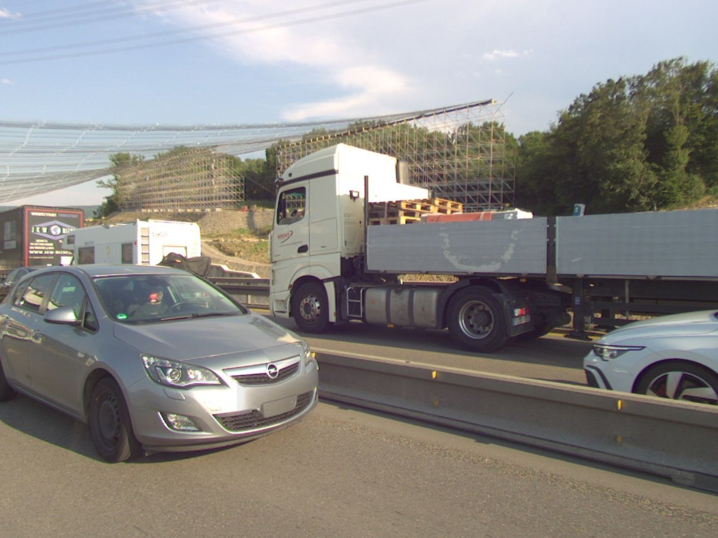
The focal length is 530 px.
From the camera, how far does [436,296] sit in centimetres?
898

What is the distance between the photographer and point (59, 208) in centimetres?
2302

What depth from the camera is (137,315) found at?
195 inches

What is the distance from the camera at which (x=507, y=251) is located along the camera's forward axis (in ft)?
26.5

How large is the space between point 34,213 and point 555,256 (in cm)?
2243

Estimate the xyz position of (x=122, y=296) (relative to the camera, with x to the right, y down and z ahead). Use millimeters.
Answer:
(-3036, 350, 6635)

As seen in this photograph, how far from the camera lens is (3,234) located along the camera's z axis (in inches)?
926

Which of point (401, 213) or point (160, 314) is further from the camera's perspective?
point (401, 213)

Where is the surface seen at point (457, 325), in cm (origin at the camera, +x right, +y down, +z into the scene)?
(159, 90, 862)

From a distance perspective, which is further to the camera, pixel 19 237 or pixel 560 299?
pixel 19 237

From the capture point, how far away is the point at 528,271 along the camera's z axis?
7910 millimetres

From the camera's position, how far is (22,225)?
2184 centimetres

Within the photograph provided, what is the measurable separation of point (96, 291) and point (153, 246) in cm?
1030

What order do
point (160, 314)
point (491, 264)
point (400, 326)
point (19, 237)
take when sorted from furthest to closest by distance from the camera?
1. point (19, 237)
2. point (400, 326)
3. point (491, 264)
4. point (160, 314)

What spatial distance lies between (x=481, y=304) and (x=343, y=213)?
10.6ft

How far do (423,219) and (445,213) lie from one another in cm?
88

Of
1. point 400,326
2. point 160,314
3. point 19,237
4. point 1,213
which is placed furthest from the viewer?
point 1,213

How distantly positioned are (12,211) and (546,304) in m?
23.3

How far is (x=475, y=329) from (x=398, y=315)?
1389 mm

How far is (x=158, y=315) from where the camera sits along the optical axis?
5121 millimetres

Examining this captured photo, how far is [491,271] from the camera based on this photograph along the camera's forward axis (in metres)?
8.26

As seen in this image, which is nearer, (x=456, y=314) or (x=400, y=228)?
(x=456, y=314)

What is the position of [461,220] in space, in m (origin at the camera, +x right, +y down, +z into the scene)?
(1.74, -0.80, 9.03)
